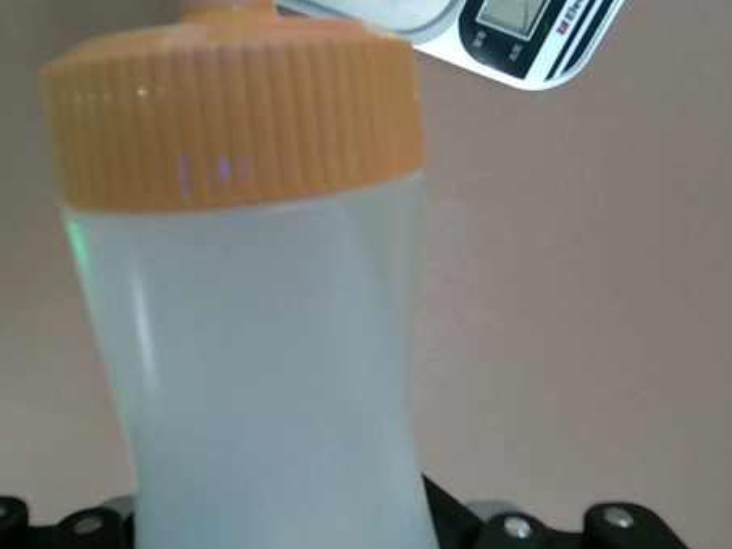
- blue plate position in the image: no blue plate in view
